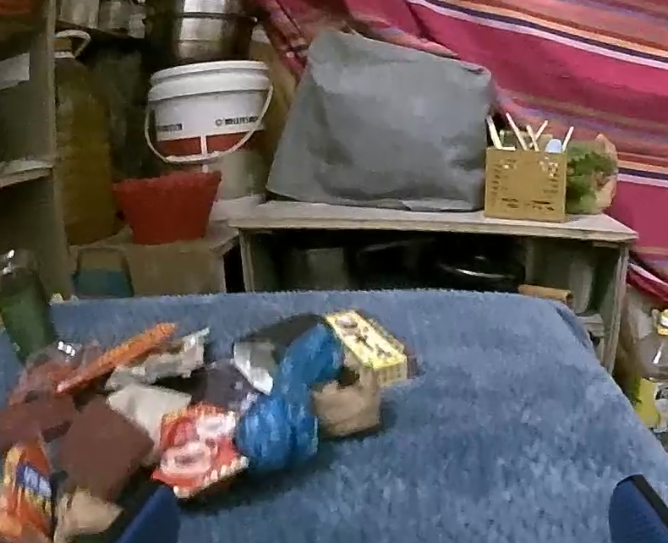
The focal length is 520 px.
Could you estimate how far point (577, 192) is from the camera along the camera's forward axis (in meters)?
0.992

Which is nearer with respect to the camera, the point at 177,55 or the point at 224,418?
the point at 224,418

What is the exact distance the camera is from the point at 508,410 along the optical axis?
372 mm

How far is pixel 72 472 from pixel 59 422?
0.081m

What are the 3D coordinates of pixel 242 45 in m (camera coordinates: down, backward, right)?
(-0.547, -1.165, -0.230)

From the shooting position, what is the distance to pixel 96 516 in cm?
23.8

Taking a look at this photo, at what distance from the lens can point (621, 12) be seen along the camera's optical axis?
1.048 meters

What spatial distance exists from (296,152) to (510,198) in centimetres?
48.3

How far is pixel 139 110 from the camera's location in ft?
3.951

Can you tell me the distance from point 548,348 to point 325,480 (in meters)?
0.269

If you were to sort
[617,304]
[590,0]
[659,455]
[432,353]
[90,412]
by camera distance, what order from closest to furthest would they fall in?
[659,455]
[90,412]
[432,353]
[617,304]
[590,0]

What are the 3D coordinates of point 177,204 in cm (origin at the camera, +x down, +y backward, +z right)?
(-13.2, -96.5, -29.9)

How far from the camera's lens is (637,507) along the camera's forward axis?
0.082 meters

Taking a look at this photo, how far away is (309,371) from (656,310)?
123.5 cm

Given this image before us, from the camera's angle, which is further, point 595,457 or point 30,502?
point 595,457

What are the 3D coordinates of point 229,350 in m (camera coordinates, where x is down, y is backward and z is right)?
(0.077, -0.511, -0.105)

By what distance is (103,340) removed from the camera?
0.540 meters

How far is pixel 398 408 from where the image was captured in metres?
0.395

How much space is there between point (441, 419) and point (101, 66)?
120.3 centimetres

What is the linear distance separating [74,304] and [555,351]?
60.1cm

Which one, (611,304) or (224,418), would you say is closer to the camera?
(224,418)

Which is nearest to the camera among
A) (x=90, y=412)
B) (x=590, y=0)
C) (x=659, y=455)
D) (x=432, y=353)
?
(x=659, y=455)

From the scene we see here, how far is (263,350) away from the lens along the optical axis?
406 millimetres
